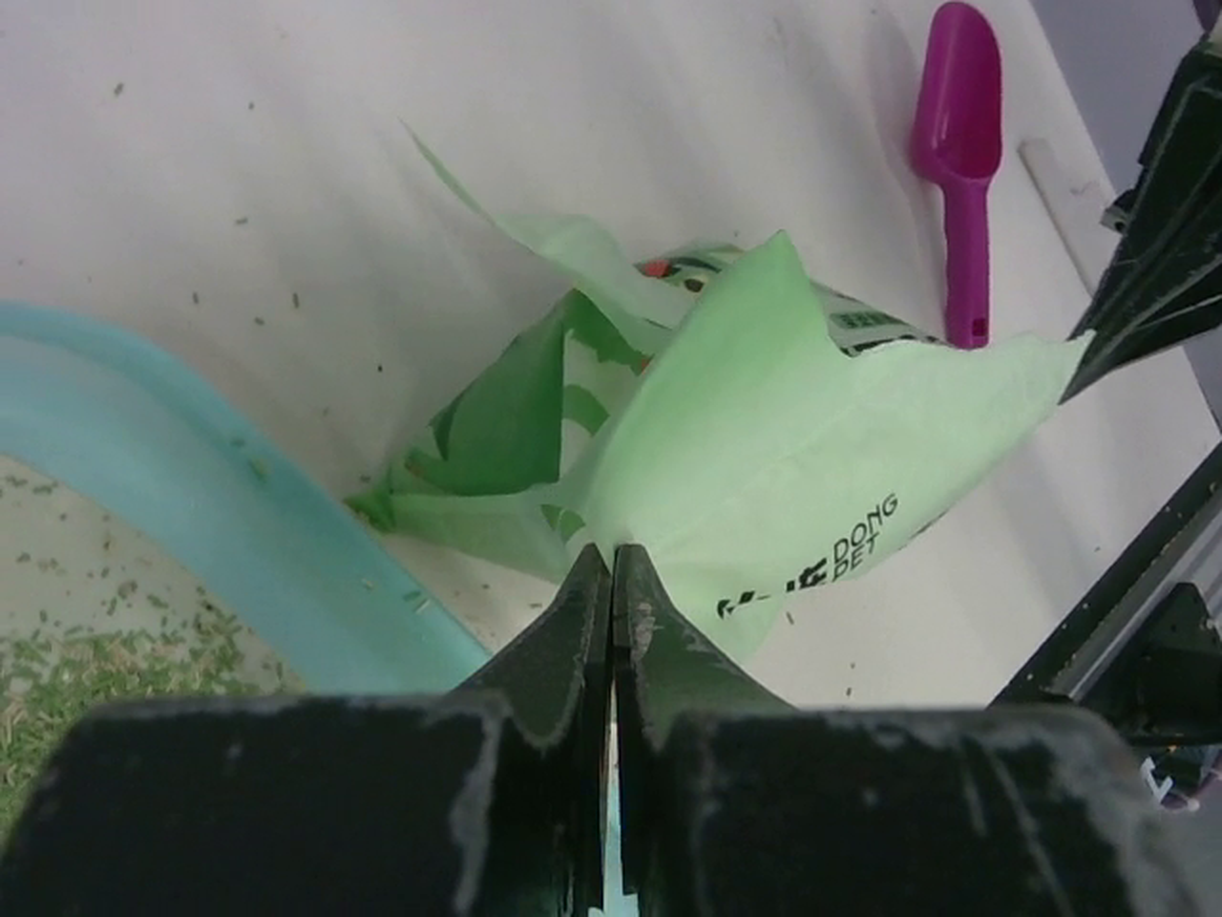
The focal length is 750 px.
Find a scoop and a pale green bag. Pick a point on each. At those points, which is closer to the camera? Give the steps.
Scoop: at (957, 128), depth ≈ 50.7 cm
Pale green bag: at (770, 434), depth ≈ 17.9 cm
Compare the depths: 17.9 < 50.7
Answer: pale green bag
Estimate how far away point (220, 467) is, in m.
0.23
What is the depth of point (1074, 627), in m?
0.56
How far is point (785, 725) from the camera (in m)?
0.03
